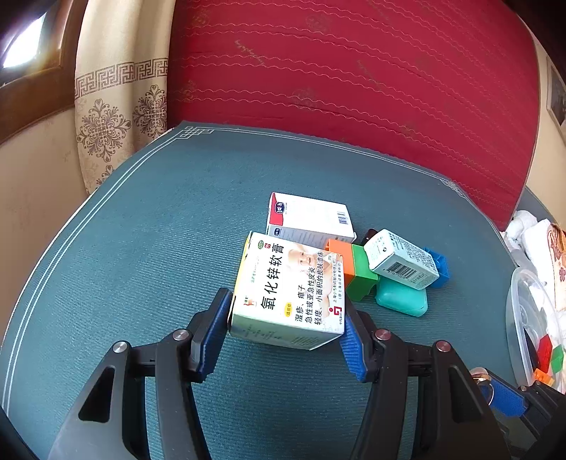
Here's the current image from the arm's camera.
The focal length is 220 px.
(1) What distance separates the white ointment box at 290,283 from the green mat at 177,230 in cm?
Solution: 14 centimeters
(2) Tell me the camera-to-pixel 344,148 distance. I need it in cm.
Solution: 44 centimeters
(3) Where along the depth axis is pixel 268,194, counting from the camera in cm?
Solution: 25 centimeters
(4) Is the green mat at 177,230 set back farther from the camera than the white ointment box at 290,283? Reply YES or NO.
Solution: YES
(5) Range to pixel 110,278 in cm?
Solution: 13 centimeters
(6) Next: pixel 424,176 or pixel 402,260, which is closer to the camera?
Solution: Pixel 402,260
